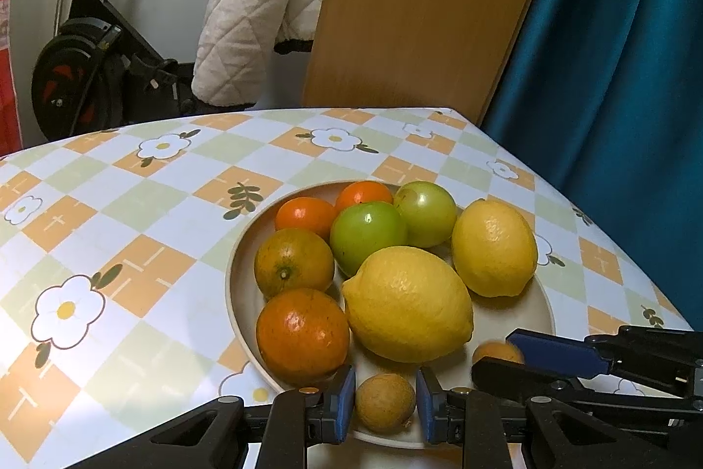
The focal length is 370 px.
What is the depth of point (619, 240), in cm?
44.8
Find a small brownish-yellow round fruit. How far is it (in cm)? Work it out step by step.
Position in the image: (385, 402)
Edges: (372, 376), (399, 429)
Span in pixels = √((399 − 372)² + (429 − 376)²) = 59 px
Physical span ≈ 2.4 cm
Depth = focal length × physical span ÷ span in pixels = 370 × 2.4 ÷ 59 = 15.1 cm
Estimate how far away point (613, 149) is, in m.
0.430
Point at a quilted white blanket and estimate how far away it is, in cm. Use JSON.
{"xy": [265, 1], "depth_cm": 50.0}
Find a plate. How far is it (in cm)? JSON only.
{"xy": [499, 315], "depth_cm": 23.3}
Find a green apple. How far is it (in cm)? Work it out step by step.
Position in the image: (425, 207)
Edges: (415, 181), (440, 243)
Span in pixels = √((440 − 415)² + (243 − 181)²) = 67 px
Physical span ≈ 4.5 cm
Depth = focal length × physical span ÷ span in pixels = 370 × 4.5 ÷ 67 = 24.9 cm
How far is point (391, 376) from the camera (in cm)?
14.9
